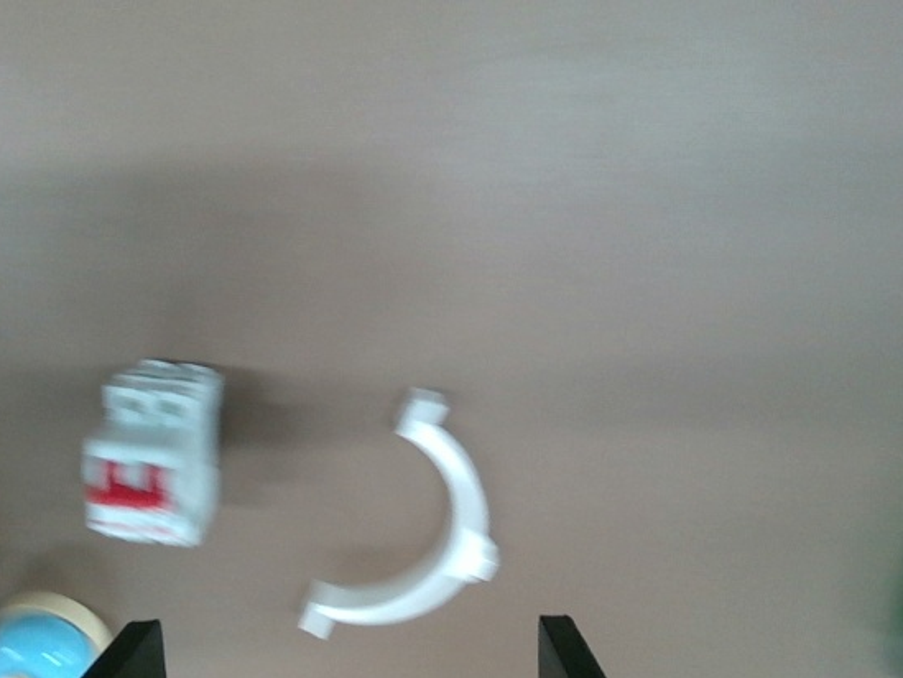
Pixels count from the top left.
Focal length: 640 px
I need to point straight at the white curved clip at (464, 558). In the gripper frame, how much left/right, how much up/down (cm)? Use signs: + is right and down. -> (5.1, 4.8)
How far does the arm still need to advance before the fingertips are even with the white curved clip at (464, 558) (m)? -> 0.176
